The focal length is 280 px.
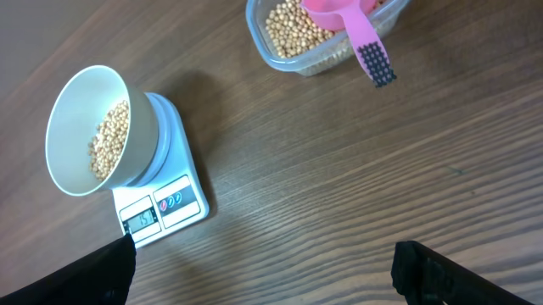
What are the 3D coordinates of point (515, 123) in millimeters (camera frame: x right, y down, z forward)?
(221, -26, 243)

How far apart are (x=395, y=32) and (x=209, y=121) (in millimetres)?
255

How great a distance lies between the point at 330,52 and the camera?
25.4 centimetres

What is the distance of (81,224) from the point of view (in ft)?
1.570

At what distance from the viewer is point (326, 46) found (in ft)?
0.822

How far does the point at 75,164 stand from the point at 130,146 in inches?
5.60

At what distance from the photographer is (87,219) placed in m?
0.474

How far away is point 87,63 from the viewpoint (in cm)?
54.2

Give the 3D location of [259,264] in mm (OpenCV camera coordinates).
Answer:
(-11, 135, 328)

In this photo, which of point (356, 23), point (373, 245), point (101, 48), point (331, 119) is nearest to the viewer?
point (356, 23)

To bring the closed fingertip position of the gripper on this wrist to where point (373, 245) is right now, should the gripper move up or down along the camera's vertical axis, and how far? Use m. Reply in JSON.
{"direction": "down", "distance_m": 0.060}

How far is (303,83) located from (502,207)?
0.762ft

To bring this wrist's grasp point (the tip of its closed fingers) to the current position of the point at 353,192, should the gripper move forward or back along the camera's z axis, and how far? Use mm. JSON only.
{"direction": "forward", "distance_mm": 199}

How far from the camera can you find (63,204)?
51.0 cm

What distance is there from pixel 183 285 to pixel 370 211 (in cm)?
26.5

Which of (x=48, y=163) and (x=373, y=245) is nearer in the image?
(x=373, y=245)

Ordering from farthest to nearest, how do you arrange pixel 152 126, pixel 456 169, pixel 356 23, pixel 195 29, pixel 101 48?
pixel 101 48
pixel 195 29
pixel 152 126
pixel 456 169
pixel 356 23

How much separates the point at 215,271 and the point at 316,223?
15.1 cm

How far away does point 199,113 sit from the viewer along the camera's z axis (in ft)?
1.311

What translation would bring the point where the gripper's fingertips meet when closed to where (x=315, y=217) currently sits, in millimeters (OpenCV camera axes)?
(52, 38, 213)

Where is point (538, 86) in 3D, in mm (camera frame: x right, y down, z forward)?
(237, -57, 240)

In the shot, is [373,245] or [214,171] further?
[214,171]

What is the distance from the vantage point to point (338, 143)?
1.011 feet

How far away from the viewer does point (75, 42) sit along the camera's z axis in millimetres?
572

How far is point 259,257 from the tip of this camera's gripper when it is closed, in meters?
0.252

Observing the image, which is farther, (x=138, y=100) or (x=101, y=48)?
(x=101, y=48)

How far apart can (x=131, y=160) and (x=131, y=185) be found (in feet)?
0.231
